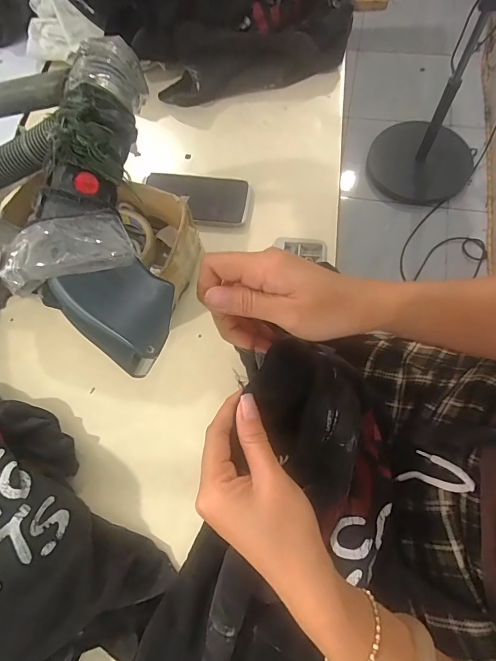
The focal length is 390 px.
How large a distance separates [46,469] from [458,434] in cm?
42.0

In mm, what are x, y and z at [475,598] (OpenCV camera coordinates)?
(191, 225, 326)

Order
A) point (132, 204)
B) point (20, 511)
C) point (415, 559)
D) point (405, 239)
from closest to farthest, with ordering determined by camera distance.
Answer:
point (20, 511)
point (415, 559)
point (132, 204)
point (405, 239)

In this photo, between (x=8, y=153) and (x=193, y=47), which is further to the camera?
(x=193, y=47)

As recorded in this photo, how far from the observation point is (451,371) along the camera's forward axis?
0.446 metres

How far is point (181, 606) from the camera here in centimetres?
38.9

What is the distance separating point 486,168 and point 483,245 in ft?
1.153

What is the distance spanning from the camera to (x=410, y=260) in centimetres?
133.8

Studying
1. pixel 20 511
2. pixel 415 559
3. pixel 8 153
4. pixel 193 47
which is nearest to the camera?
pixel 20 511

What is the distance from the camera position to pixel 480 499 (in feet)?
1.100

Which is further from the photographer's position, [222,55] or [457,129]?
[457,129]

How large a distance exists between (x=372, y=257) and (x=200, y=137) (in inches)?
37.78

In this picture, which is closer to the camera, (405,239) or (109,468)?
(109,468)

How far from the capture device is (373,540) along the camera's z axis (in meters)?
0.354

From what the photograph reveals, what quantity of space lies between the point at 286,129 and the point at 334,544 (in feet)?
1.887

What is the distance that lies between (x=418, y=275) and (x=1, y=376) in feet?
4.008

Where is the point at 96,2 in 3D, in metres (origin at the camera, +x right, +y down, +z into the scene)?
(-0.239, -0.519, 0.612)

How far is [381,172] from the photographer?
135.2 cm

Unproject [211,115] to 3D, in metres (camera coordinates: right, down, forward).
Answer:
(-0.058, -0.343, 0.618)

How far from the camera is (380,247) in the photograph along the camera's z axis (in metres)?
1.402

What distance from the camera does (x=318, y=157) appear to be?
1.942 feet

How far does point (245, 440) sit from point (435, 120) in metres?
1.348

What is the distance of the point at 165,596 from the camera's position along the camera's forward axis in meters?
0.392
